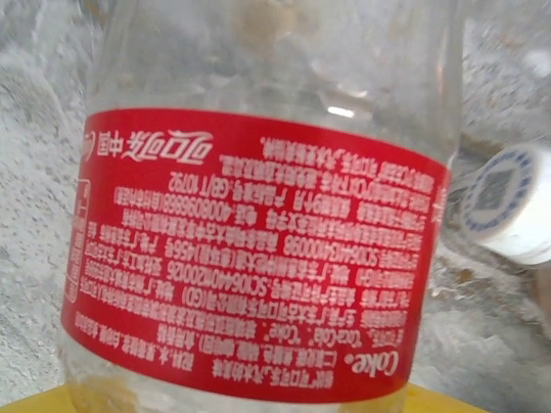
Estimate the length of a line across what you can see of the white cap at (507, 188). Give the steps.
Real span ≈ 3.0 cm
Opposite edges: (507, 148), (507, 257)
Span in pixels = 257 − 148 = 109 px
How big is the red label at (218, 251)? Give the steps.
Real span ≈ 6.3 cm
Opposite edges: (73, 227), (425, 286)
Span in pixels = √((425 − 73)² + (286 − 227)²) = 357 px
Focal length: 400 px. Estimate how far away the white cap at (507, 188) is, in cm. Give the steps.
Distance from the camera = focal length × real span / span in pixels = 400 × 3.0 / 109 = 11.0 cm
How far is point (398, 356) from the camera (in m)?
0.066
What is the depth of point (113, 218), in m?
0.063
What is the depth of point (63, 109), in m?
0.137
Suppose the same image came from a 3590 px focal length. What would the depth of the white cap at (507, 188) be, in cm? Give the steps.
Distance from the camera = focal length × real span / span in pixels = 3590 × 3.0 / 109 = 98.8 cm
